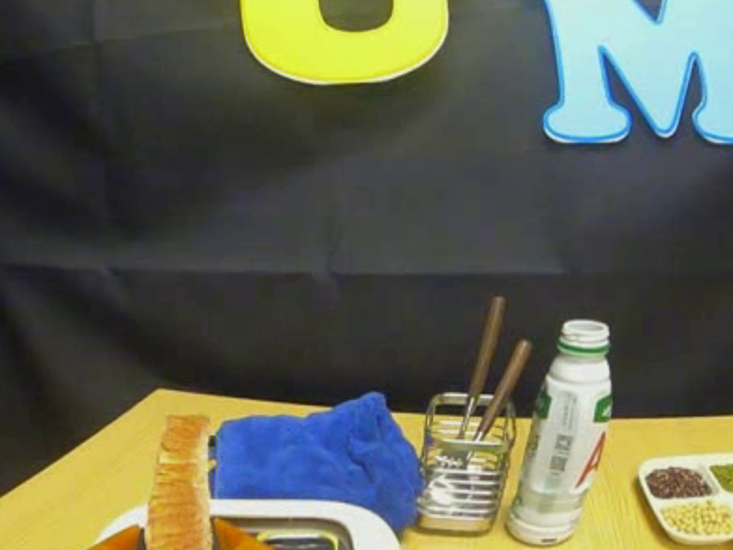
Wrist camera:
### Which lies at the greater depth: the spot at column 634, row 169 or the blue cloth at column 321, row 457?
spot at column 634, row 169

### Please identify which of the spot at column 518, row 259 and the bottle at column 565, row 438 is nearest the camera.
bottle at column 565, row 438

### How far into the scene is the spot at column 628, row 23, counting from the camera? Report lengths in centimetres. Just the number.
69.3

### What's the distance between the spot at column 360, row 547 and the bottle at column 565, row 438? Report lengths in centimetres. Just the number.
26.5

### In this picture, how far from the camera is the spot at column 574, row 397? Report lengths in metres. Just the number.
0.428

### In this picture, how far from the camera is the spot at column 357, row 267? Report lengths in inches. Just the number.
30.7

